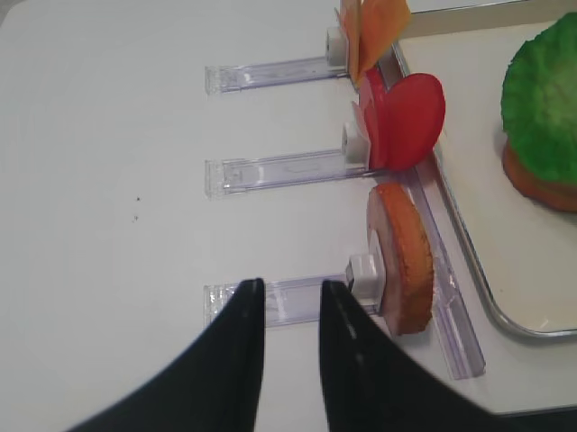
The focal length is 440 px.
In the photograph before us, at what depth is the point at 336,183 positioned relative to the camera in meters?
0.343

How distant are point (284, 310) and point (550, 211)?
194 millimetres

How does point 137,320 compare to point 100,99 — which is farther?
point 100,99

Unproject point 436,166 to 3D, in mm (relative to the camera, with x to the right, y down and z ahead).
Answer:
(108, -22, 324)

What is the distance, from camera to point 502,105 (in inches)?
12.22

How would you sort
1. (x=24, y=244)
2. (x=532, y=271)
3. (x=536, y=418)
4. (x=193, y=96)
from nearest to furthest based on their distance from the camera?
1. (x=536, y=418)
2. (x=532, y=271)
3. (x=24, y=244)
4. (x=193, y=96)

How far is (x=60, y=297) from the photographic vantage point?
0.320 m

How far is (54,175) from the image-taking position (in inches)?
14.97

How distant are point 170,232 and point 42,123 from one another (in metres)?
0.184

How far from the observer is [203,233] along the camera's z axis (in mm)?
335

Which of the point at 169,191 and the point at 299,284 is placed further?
the point at 169,191

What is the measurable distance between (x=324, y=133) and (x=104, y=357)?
0.235 meters

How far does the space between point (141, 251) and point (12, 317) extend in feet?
0.322

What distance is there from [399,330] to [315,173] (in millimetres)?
146

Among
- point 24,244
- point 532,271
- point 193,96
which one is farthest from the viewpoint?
point 193,96

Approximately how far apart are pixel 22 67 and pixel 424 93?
1.323 feet

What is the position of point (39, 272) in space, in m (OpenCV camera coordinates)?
(-0.187, 0.057, 0.333)

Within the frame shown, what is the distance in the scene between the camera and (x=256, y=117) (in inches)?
15.45

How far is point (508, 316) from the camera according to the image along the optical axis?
0.270 m

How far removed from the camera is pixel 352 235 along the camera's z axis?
1.045 feet

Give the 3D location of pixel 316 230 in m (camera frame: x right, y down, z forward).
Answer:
(0.020, 0.026, 0.324)

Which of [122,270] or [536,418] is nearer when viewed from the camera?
[536,418]

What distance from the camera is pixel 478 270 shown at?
0.278 meters
